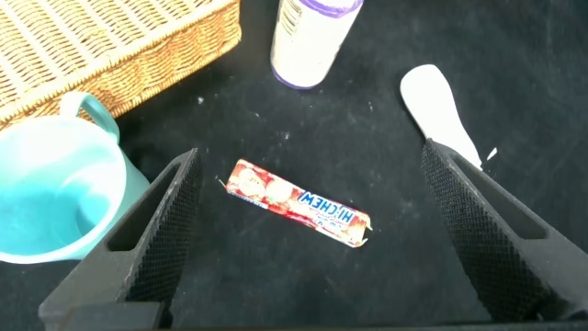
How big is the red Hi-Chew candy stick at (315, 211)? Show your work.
Physical size ≈ 12.5 cm
Edges: (230, 174), (364, 233)
Apparent size = √((364 - 230)² + (233 - 174)²) = 146 px
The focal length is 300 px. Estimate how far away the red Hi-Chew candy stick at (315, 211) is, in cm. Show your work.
Depth = focal length · physical size / apparent size = 300 · 12.5 / 146 = 25.7 cm
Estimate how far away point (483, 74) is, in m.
0.365
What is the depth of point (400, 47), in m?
0.353
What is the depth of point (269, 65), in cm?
31.4
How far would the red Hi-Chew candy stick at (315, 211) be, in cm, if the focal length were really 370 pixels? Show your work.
Depth = focal length · physical size / apparent size = 370 · 12.5 / 146 = 31.7 cm
